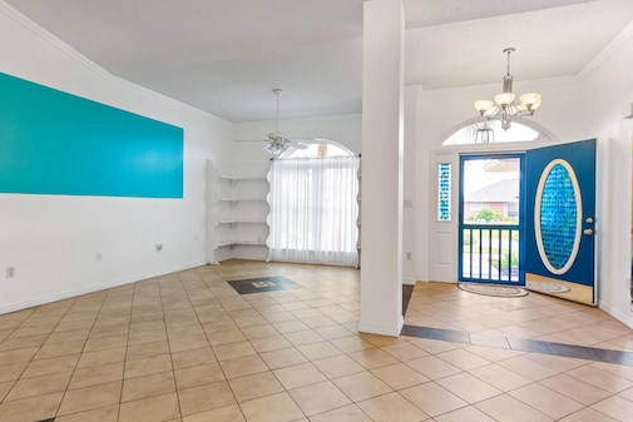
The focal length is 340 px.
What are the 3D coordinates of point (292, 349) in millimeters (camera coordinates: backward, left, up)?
(-2930, 201, -1178)

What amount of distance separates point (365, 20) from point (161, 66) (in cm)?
304

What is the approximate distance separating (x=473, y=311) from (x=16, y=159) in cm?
548

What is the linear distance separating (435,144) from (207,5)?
12.5 ft

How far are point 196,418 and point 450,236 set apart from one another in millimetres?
4618

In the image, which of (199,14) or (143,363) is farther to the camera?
(199,14)

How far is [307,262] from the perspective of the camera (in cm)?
735

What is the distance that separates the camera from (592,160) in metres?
4.25

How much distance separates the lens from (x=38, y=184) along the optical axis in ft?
13.5

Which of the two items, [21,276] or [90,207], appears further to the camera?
[90,207]

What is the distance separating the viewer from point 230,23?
11.8ft

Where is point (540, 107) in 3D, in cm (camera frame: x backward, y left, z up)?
(-497, -330, 153)

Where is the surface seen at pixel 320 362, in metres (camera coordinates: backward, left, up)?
(-2.70, -0.03, -1.18)

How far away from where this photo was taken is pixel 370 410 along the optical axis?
2071mm

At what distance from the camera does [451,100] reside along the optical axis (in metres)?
5.40

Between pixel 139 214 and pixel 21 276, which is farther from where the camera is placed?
pixel 139 214

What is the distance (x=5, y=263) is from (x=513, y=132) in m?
6.86

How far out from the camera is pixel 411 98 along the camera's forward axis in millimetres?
5385

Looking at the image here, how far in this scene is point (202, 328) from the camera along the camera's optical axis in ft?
11.3

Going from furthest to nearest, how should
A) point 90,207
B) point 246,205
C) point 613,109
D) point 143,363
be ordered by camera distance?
1. point 246,205
2. point 90,207
3. point 613,109
4. point 143,363

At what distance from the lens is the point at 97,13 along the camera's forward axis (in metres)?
3.50

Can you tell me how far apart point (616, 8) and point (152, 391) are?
503 cm

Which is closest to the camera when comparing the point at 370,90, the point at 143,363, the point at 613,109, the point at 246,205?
the point at 143,363
